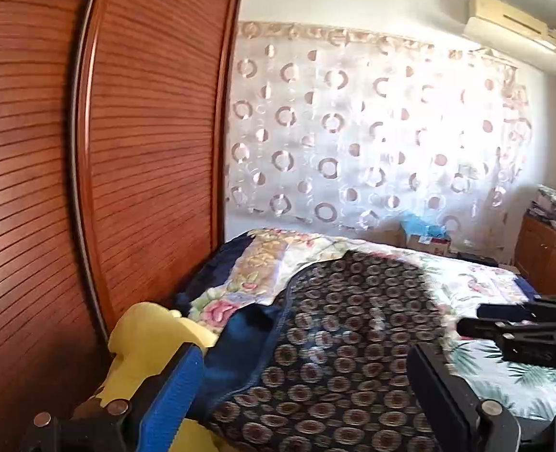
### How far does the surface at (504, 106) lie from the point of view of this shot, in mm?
1471 mm.

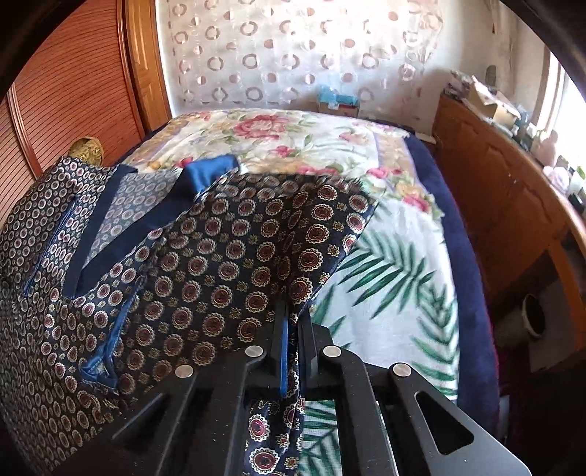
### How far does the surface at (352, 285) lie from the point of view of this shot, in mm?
150 mm.

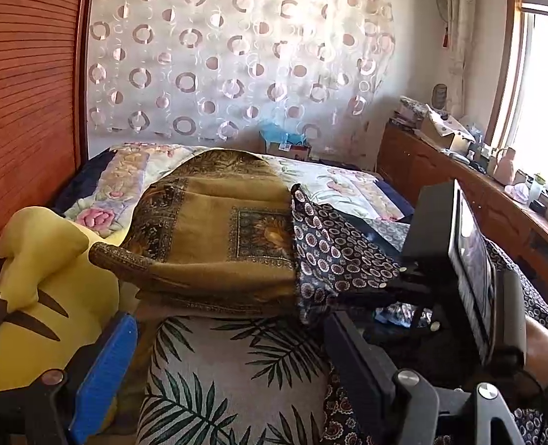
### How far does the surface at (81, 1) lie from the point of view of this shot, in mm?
716 mm.

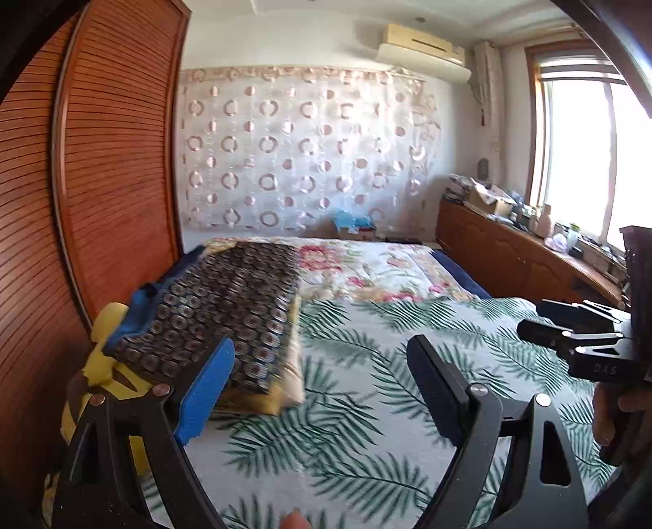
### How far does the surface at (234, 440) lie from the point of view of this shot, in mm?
192 mm.

